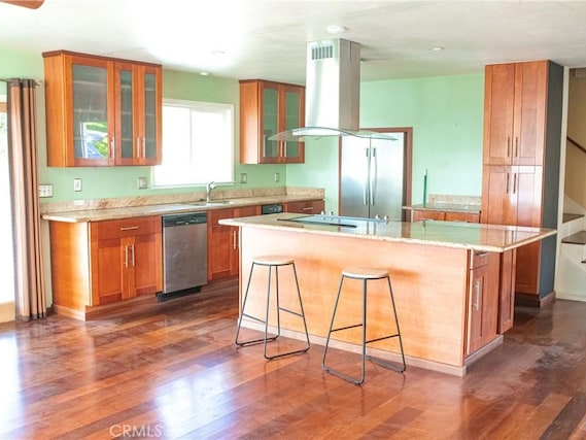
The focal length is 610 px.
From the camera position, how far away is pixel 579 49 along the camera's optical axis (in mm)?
5140

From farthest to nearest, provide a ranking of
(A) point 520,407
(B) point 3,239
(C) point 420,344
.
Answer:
(B) point 3,239 > (C) point 420,344 > (A) point 520,407

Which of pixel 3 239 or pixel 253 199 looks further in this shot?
pixel 253 199

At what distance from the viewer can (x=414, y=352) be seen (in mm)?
4292

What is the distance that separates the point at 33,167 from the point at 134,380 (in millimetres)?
2363

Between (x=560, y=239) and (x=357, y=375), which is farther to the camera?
(x=560, y=239)

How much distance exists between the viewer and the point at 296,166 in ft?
27.4

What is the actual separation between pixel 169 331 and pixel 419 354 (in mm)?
2086

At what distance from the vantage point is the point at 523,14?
391cm

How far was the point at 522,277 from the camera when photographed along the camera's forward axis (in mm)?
6018

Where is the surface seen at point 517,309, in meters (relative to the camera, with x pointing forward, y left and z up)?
(5.91, -2.18, -0.87)

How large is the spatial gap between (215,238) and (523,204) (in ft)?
10.3

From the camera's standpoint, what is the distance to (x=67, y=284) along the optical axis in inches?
217

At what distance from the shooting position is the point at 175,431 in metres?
3.21

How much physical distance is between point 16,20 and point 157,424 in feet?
9.45

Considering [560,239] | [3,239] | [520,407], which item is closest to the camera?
[520,407]

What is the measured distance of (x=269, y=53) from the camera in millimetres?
5459

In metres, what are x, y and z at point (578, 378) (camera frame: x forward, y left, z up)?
(4.03, -1.89, -1.05)

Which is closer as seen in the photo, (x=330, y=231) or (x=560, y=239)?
(x=330, y=231)

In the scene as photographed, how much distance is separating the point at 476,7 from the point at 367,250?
5.88ft

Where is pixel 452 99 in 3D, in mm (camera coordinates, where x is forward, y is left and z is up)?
(6905, -1810, 1366)

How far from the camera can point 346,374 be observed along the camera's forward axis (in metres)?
4.09

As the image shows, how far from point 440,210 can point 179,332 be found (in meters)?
3.10
